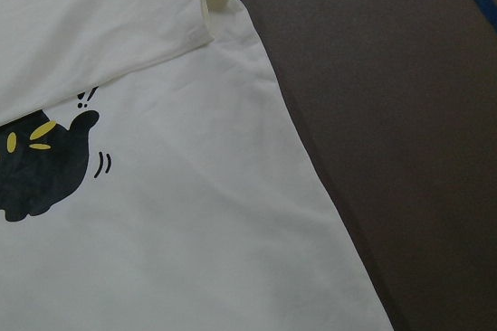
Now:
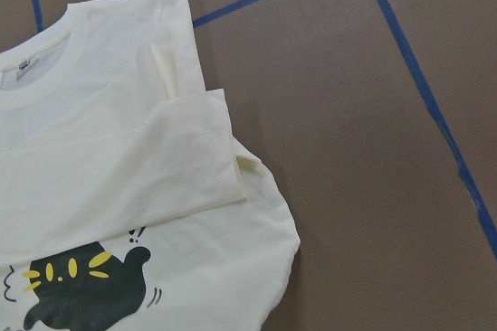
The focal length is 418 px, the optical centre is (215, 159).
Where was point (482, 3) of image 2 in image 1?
out of view
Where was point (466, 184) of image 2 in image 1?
out of view
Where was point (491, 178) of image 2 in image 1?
out of view
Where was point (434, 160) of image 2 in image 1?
out of view
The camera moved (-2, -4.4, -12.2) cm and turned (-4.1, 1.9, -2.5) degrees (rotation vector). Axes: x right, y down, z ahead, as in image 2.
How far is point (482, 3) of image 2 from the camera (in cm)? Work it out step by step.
Same point in image 1: out of view, so can't triangulate
Depth ≈ 40.6 cm
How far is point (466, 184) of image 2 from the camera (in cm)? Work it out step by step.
Same point in image 1: out of view, so can't triangulate
Depth ≈ 37.4 cm
